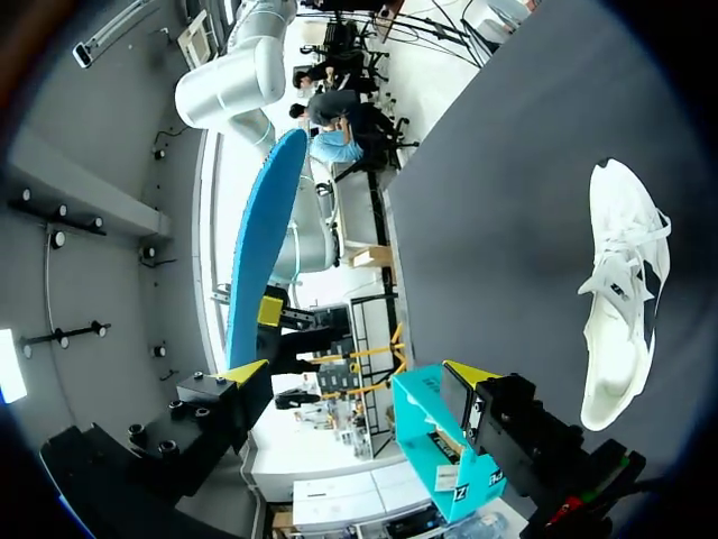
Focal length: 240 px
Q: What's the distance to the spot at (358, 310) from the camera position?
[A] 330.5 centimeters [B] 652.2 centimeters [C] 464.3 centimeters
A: A
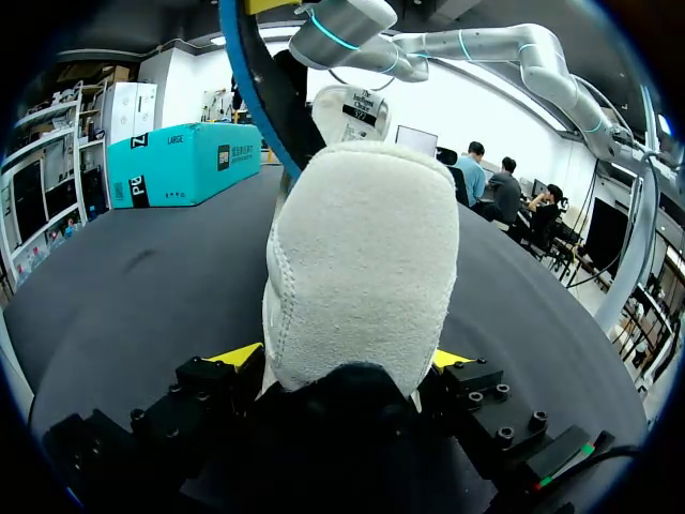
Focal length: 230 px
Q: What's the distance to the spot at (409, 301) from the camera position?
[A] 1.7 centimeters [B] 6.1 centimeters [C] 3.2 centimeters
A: B
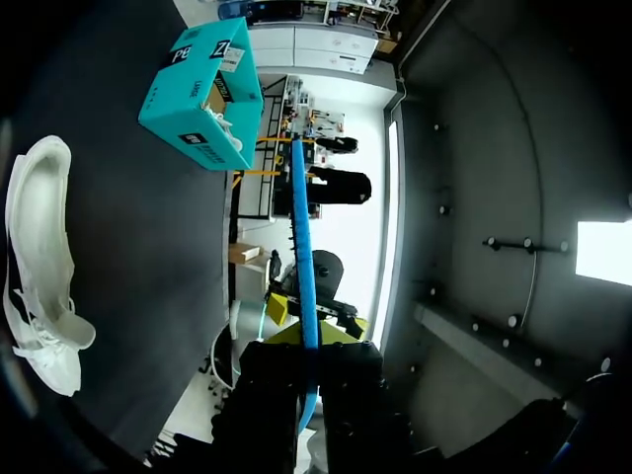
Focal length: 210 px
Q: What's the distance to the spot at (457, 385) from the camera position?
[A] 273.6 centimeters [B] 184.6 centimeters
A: B
